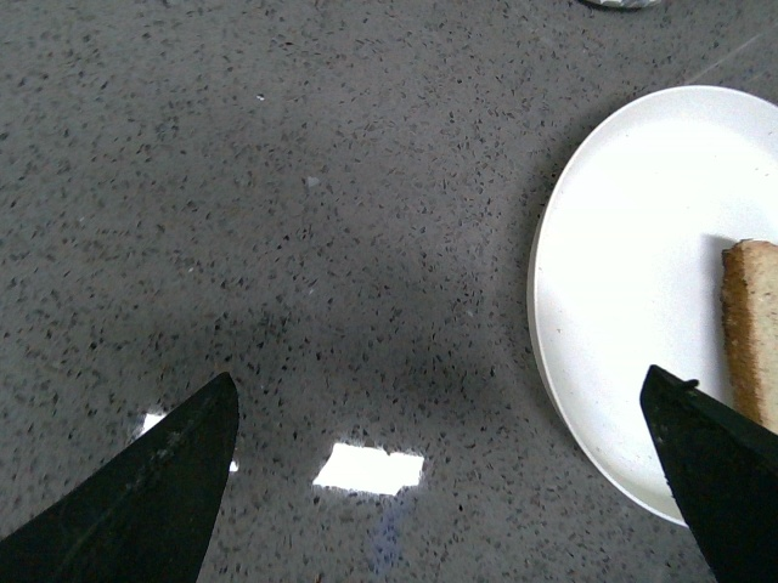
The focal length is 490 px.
Compute the lateral displacement of the bread at (749, 290) from the center of the fingertips.
A. left: 0.14 m
B. right: 0.14 m
B
How far to go forward till I'm level with the bread at (749, 290)?
A. 0.02 m
B. 0.10 m
C. 0.03 m
D. 0.05 m
B
